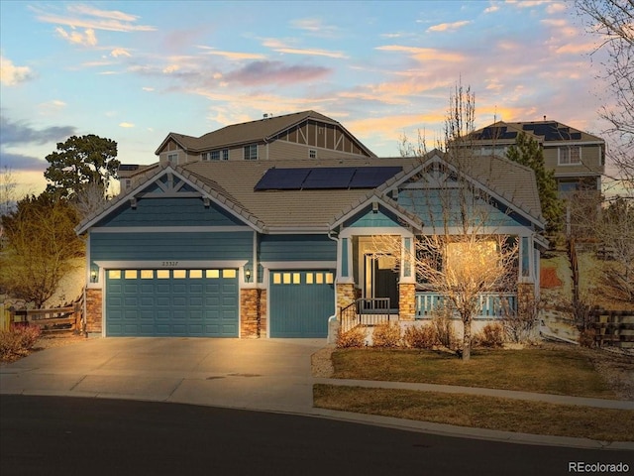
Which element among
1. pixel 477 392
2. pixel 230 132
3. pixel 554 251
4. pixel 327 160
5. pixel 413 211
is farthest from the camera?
pixel 230 132

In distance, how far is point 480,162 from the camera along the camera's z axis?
1209 inches

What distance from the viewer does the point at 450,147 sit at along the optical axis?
2325cm

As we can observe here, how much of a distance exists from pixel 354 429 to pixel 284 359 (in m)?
9.00

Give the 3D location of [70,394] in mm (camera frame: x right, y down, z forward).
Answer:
(-5647, 3579, 17578)

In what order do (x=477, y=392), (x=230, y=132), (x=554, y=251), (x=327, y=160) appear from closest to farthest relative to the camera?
(x=477, y=392) → (x=327, y=160) → (x=554, y=251) → (x=230, y=132)

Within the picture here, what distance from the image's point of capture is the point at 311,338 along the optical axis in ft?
89.8

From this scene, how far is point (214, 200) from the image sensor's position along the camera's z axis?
89.4 feet

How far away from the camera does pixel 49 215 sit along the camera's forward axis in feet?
121

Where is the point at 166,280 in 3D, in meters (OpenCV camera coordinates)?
(-5.46, 1.53, 27.88)

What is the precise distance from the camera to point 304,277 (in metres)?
27.6

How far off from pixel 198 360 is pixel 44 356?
483 cm

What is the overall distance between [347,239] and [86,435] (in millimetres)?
14532

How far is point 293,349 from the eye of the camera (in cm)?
2466

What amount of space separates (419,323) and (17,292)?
20.7 meters

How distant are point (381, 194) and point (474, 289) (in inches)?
224

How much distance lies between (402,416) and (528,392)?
3.84 metres

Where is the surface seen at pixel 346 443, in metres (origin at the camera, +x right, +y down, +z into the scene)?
(0.48, 3.34, 12.46)

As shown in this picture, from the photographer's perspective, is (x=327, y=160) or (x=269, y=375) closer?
(x=269, y=375)

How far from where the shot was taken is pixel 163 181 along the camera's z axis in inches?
1093

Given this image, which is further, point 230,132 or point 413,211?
point 230,132

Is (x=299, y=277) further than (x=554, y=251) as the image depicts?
No

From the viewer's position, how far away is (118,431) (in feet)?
43.0
